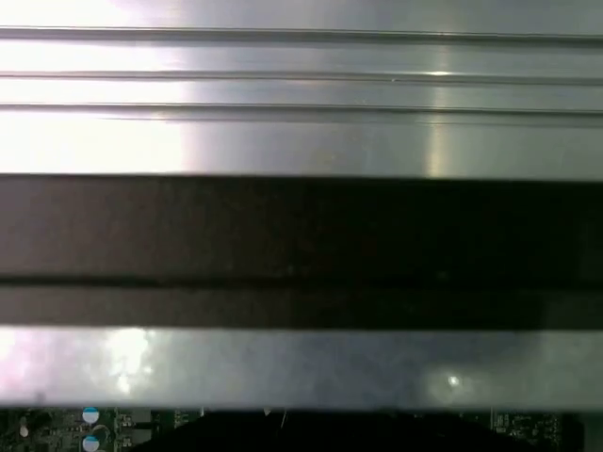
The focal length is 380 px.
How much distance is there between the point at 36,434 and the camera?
0.182 metres

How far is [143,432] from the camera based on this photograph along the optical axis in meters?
0.178

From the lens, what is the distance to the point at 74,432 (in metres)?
0.181

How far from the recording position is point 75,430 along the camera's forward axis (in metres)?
0.181

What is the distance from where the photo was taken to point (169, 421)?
18.3cm
